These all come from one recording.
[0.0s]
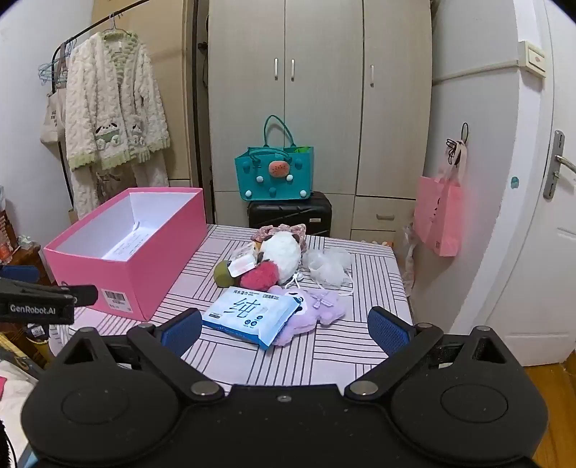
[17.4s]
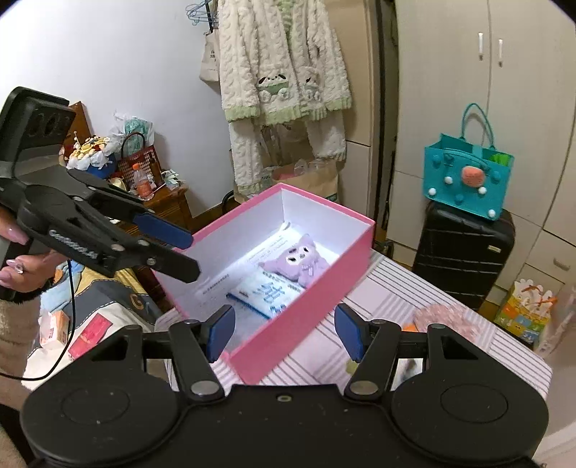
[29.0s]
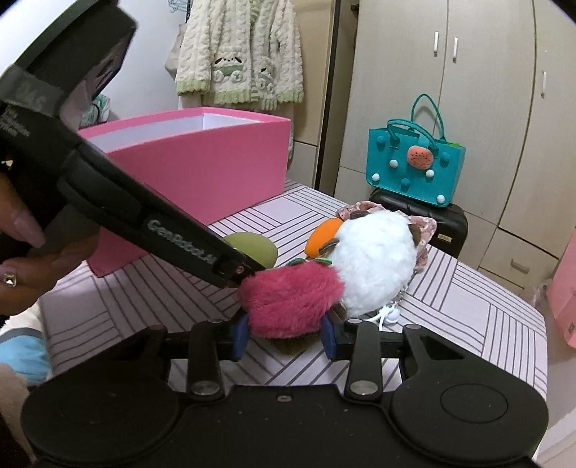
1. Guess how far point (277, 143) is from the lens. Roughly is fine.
34 cm
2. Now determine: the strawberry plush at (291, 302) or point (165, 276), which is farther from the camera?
point (165, 276)
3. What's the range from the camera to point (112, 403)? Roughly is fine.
4 cm
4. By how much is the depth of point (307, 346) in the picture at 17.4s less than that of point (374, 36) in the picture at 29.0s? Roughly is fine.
43 cm
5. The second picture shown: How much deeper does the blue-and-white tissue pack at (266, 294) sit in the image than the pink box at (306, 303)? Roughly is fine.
10 cm
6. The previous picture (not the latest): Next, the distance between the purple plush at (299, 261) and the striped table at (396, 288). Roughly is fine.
17 cm
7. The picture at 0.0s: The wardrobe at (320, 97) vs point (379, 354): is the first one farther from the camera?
yes
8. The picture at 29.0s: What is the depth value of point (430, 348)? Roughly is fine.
8 cm
